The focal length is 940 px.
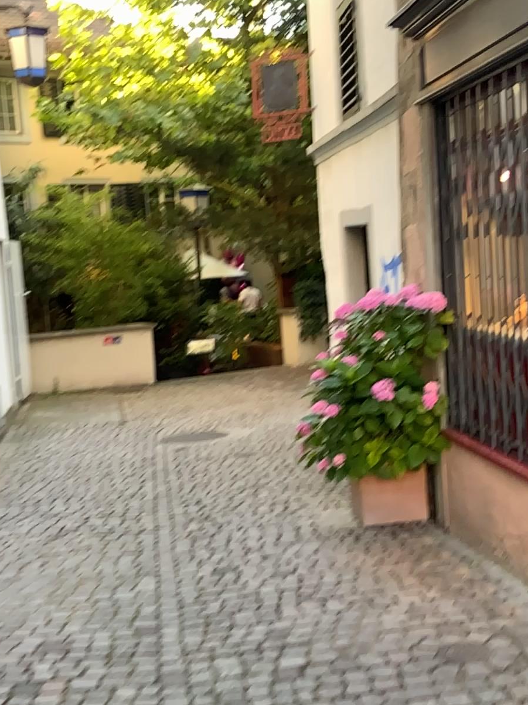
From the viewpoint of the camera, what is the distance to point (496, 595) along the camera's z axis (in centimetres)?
395

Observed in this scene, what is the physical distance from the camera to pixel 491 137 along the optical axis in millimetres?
4058

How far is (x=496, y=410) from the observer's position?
14.2ft

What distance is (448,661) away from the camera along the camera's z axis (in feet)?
10.9

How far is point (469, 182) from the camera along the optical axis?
4.40 meters

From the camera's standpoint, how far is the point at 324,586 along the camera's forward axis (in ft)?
14.1

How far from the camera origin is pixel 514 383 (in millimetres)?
4087

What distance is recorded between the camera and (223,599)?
4.23 meters

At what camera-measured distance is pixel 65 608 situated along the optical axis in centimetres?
422
